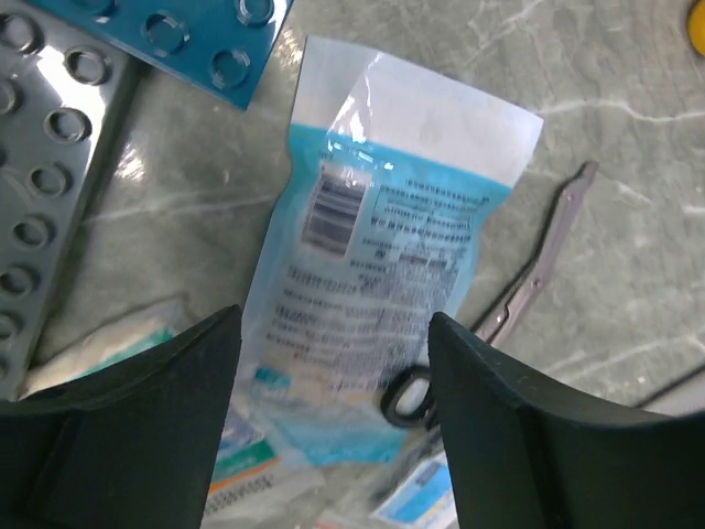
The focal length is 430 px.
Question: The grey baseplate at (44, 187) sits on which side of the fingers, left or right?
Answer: Left.

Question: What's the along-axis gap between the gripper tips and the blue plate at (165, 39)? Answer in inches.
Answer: 1.0 in.

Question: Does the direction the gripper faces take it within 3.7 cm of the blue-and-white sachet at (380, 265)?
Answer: Yes.

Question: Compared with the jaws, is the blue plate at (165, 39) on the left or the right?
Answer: Left.

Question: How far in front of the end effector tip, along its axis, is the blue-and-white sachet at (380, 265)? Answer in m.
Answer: 0.020 m.

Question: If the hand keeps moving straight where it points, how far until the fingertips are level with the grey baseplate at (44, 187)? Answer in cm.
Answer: 0.8 cm.

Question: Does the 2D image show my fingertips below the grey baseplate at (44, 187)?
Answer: Yes.

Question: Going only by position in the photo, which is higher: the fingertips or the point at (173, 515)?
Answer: The fingertips.

